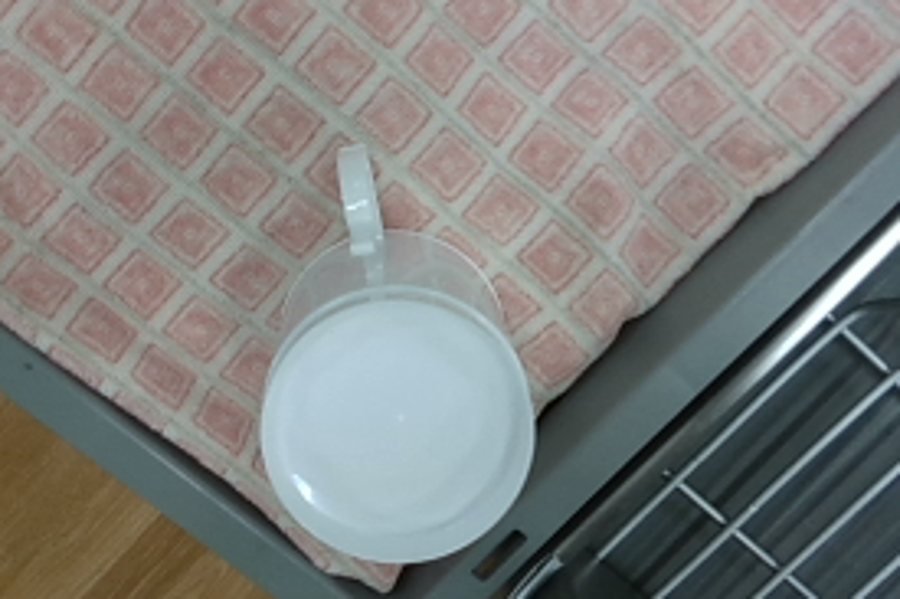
the mug at column 397, row 420 physical width (cm): 6.2
shallower of the cloth at column 148, row 83 and the mug at column 397, row 420: mug
the cloth at column 148, row 83 to the mug at column 397, row 420 straight line (cm): 12.8
